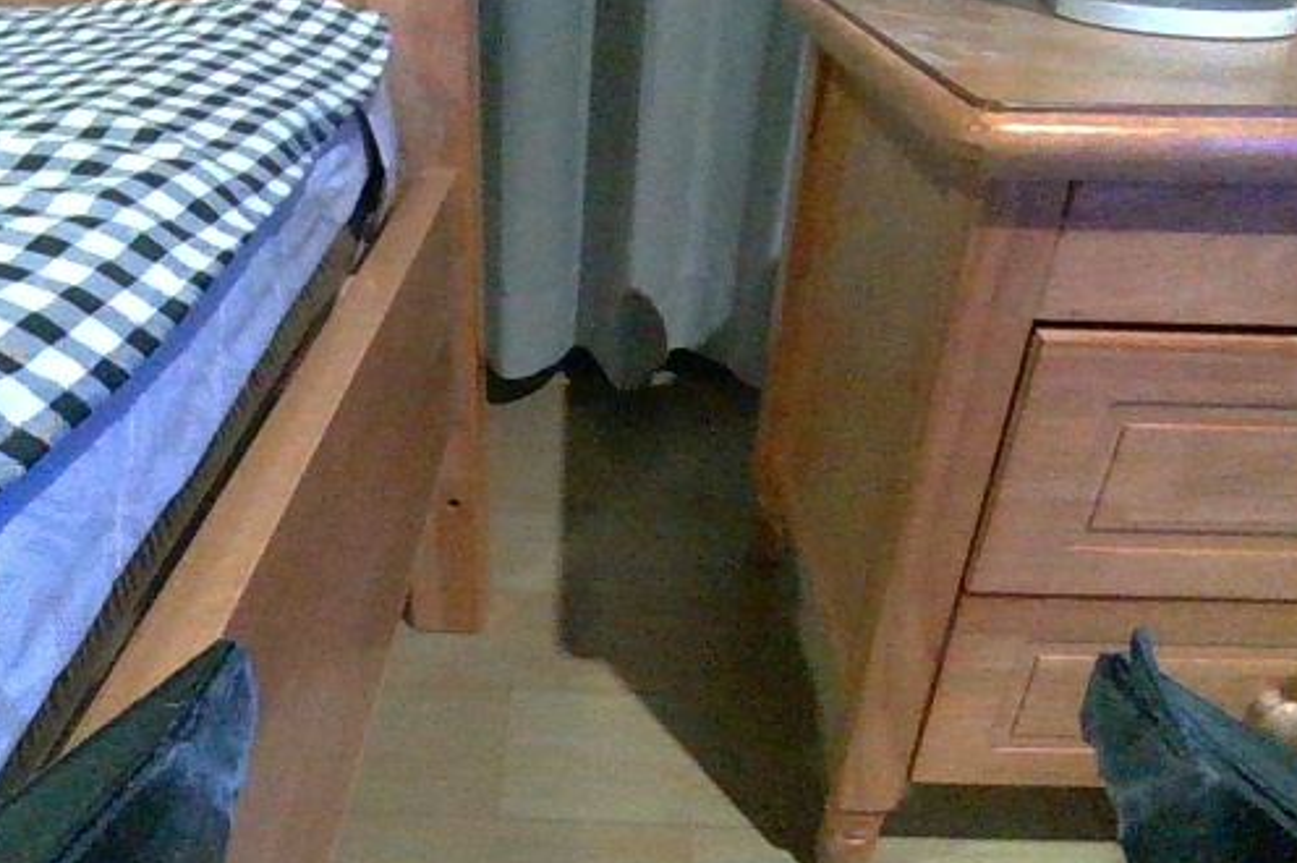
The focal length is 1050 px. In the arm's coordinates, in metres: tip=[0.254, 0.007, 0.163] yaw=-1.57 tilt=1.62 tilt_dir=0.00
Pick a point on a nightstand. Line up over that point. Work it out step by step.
Nightstand: at (913, 320)
Where the gripper would land: (648, 857)
Offset right in the picture ≈ 0.156 m
Offset up in the picture ≈ 0.383 m
Picture right, in the arm's axes = (cos(yaw), sin(yaw)) = (cos(-1.57), sin(-1.57)) = (0.001, -1.000)
Picture up, in the arm's axes = (-sin(yaw), cos(yaw)) = (1.000, 0.001)
Move = offset right × picture right + offset up × picture up = 0.156 × (0.001, -1.000) + 0.383 × (1.000, 0.001) = (0.383, -0.156) m
Target = tip + move = (0.254, 0.007) + (0.383, -0.156) = (0.637, -0.149) m
Length of the move = √(0.383² + (-0.156)²) = 0.414 m
Already lined up (within 0.02 m)? 0.414 ≥ 0.02, so no
